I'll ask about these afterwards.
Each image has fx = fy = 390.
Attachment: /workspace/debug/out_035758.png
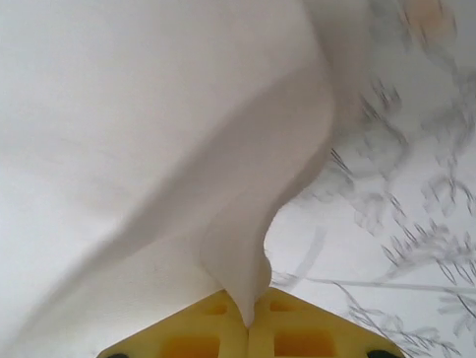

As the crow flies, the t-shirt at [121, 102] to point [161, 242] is 5.9 centimetres.
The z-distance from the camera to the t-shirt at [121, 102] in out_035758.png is 14.8 centimetres.
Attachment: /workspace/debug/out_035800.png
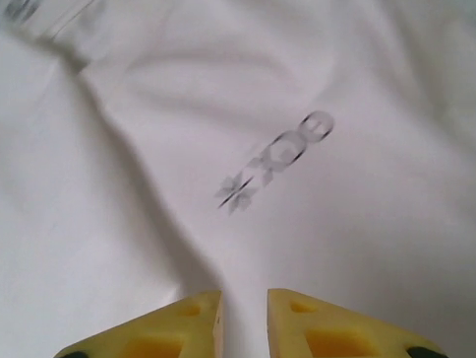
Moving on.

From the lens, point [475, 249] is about 15.2 centimetres away.
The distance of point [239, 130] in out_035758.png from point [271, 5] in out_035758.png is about 4.4 centimetres.
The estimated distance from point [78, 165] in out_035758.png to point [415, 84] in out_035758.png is 13.0 centimetres.
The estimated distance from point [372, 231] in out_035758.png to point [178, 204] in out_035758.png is 7.4 centimetres.
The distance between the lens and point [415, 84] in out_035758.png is 12.2 centimetres.
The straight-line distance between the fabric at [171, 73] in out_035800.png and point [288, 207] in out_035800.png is 9.9 centimetres.
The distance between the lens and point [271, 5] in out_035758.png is 12.5 centimetres.
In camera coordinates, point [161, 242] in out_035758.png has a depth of 16.1 centimetres.
